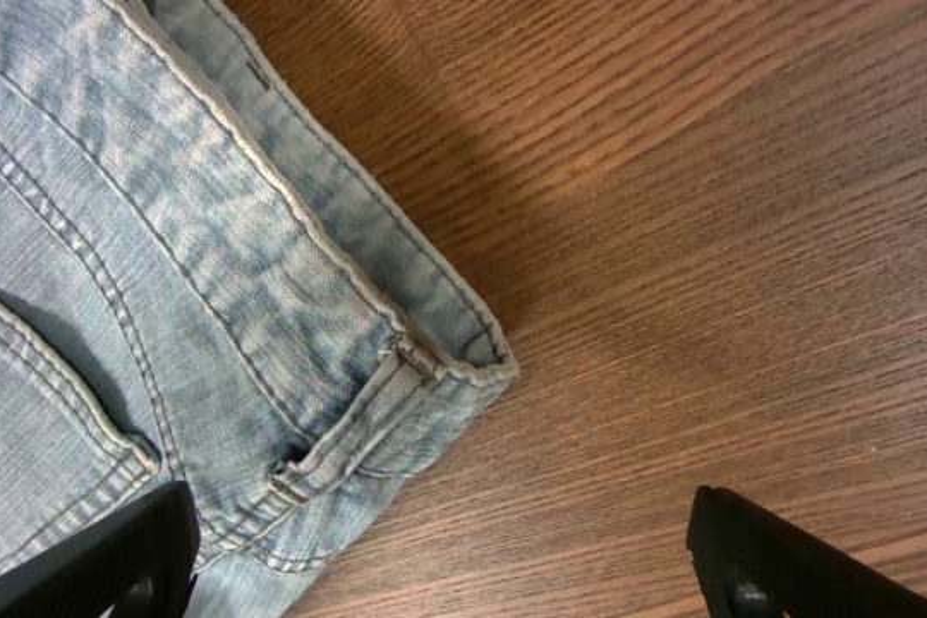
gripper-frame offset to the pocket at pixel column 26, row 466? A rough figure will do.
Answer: Left by 0.14 metres; down by 0.05 metres; forward by 0.07 metres.
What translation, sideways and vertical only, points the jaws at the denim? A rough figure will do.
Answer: Left by 0.07 metres; up by 0.01 metres.
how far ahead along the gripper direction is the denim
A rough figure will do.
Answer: Approximately 0.06 metres.
